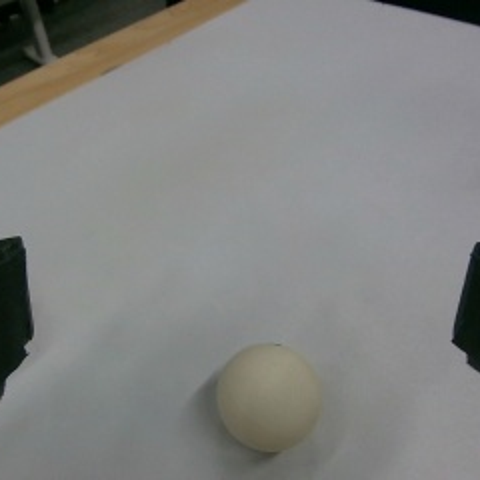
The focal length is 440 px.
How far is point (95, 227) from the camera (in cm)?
26.1
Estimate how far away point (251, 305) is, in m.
0.221
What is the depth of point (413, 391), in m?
0.189
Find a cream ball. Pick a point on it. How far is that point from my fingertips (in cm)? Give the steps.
Where the fingertips would meet: pixel (238, 269), depth ≈ 11.4 cm
Cream ball: pixel (269, 397), depth ≈ 15.4 cm
Forward = object depth − fingertip depth = 15.4 − 11.4 = 4.0 cm
Right of the fingertips ≈ 1.4 cm
Down from the fingertips ≈ 4.8 cm
Straight-line distance = √(forward² + right² + down²) = √(4.0² + 1.4² + 4.8²) = 6.4 cm
